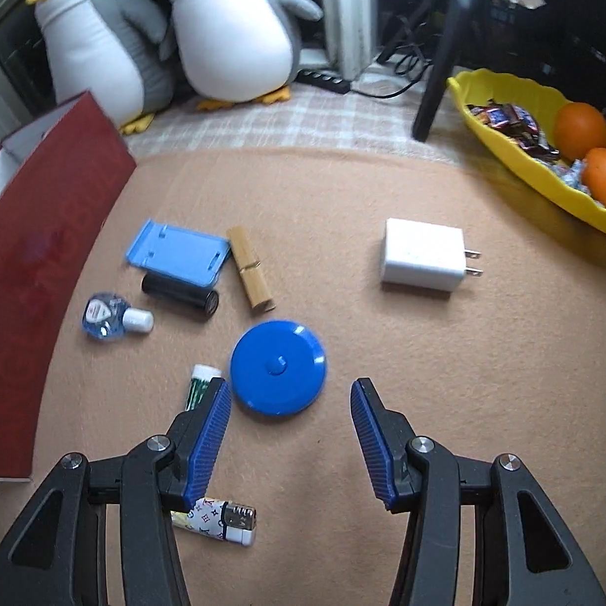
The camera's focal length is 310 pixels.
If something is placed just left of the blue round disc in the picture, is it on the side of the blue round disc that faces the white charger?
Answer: no
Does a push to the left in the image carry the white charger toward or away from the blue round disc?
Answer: toward
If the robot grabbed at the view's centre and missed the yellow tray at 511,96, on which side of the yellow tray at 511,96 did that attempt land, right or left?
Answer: left
